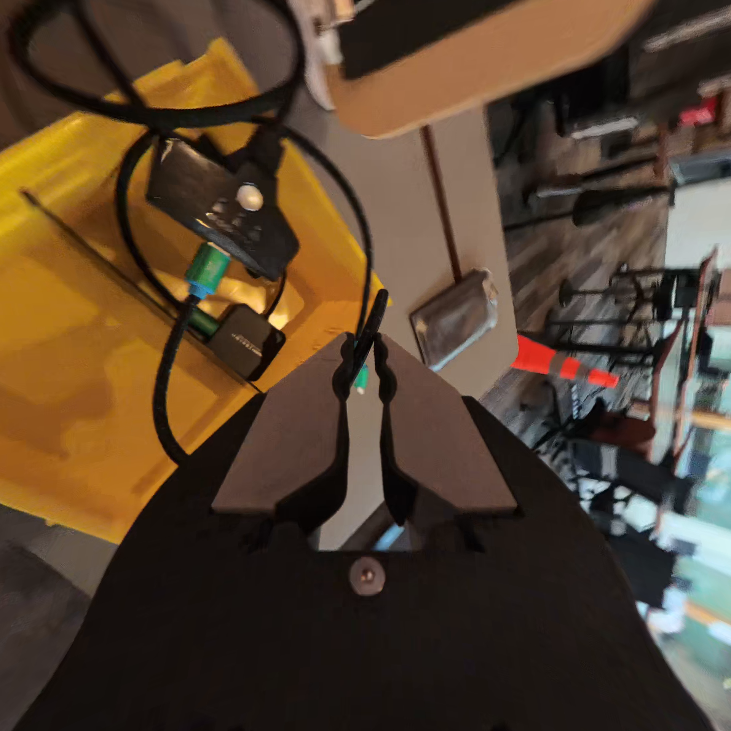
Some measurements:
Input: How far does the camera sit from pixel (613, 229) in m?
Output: about 3.389 m
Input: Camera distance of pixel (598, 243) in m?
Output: about 3.135 m
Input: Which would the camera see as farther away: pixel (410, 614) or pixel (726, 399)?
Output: pixel (726, 399)
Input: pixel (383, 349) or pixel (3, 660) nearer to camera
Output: pixel (383, 349)
